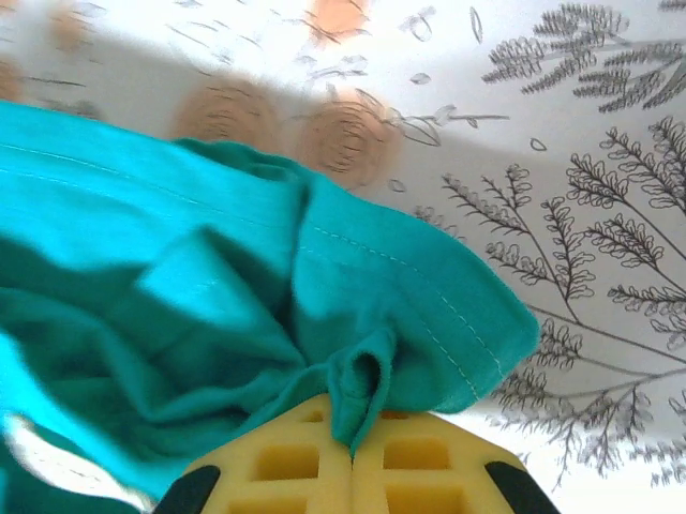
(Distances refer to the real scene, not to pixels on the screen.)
Please compute the straight-line distance between pixel column 257, row 466 and pixel column 472, row 353. About 0.048 meters, straight-line.
i need the depth for pixel column 214, row 45 0.132 meters, roughly.
Pixel column 472, row 353 is how far from the camera? Roughly 0.088 meters.
Could you estimate how far pixel column 257, row 466 is from the camera? Roughly 0.066 meters from the viewpoint.
Compute the depth of pixel column 213, row 211 in camera coordinates. 0.099 meters, roughly.
In this picture, how far from the camera is pixel column 311, row 313? Maybe 0.099 meters.
